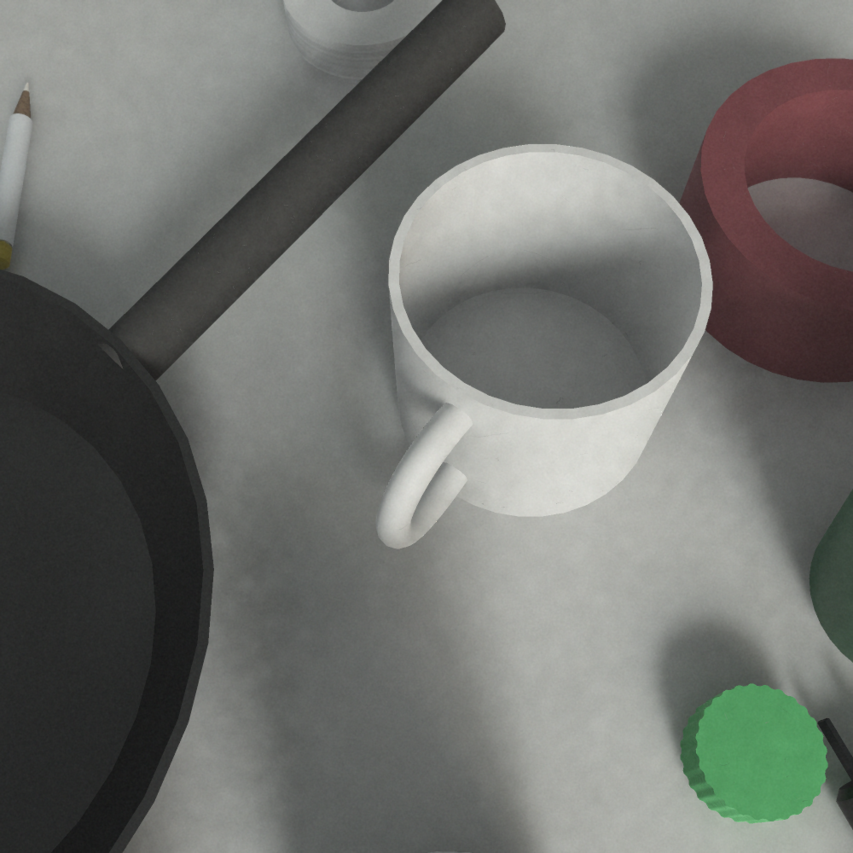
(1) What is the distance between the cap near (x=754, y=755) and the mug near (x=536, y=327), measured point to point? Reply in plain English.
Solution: It comes to 6.3 inches.
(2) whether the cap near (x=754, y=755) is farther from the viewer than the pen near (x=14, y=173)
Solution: no
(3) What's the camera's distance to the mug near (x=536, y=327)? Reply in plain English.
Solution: About 13.8 inches.
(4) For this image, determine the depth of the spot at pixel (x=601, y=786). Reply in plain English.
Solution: That's 11.5 inches.
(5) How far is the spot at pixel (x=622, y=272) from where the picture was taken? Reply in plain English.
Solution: 12.8 inches.
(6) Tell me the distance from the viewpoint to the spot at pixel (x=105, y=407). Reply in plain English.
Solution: I'd estimate 12.5 inches.
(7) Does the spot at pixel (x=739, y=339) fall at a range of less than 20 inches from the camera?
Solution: yes
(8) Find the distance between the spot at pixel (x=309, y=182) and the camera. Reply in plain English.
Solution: It's roughly 12.3 inches from the lens.
